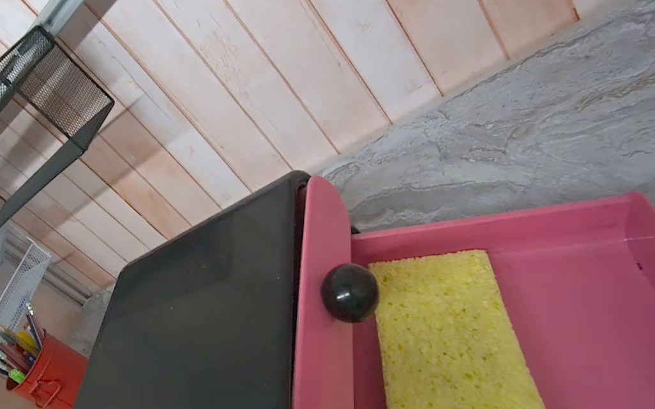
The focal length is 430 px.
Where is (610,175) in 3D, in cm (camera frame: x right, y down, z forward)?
(20.5, -2.0, 41.3)

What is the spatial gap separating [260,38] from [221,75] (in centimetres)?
7.3

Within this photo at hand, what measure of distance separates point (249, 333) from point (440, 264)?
16.1 cm

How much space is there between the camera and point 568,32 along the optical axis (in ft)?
1.760

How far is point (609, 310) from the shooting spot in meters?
0.323

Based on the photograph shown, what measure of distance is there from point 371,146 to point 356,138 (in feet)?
0.184

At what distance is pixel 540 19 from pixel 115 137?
0.562 meters

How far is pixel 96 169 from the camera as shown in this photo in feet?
2.166

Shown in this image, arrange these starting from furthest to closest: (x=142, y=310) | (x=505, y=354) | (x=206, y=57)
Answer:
(x=206, y=57) > (x=142, y=310) > (x=505, y=354)

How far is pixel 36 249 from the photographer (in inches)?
28.19

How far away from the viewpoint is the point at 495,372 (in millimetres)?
283

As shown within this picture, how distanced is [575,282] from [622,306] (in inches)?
0.99

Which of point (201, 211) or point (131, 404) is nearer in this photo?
point (131, 404)

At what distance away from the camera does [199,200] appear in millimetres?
712

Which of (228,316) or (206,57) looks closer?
(228,316)

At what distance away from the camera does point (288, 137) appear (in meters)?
0.642

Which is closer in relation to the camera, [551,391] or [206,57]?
[551,391]

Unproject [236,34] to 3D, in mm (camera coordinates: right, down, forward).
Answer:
(-120, -205, 547)

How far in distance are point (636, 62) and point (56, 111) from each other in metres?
0.679

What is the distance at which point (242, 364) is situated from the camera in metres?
0.226

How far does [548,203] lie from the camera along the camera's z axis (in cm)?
42.5

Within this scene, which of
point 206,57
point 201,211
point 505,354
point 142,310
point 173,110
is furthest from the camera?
point 201,211

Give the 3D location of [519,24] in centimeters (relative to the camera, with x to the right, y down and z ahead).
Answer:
(19.6, -18.3, 55.8)
